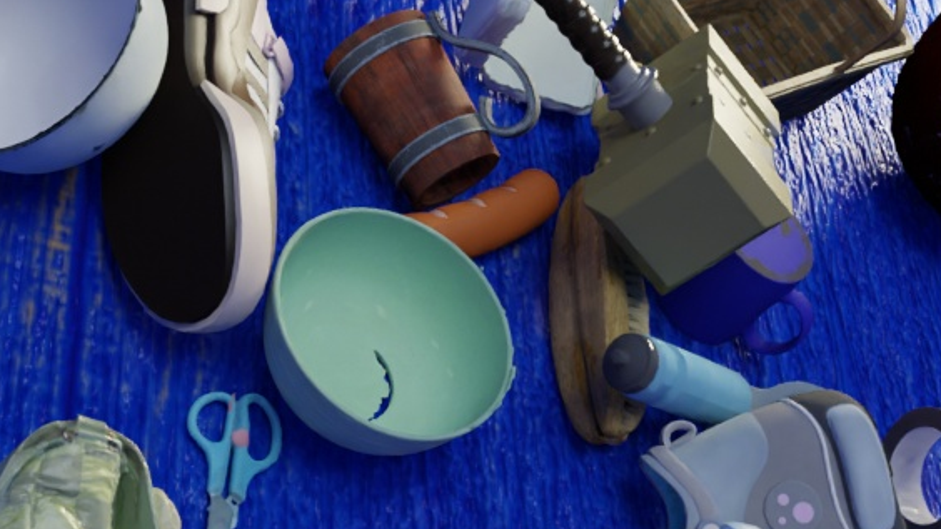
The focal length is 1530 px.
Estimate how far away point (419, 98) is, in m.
0.968
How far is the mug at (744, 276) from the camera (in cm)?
107.1
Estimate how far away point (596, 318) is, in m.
0.983
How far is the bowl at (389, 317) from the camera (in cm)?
88.1
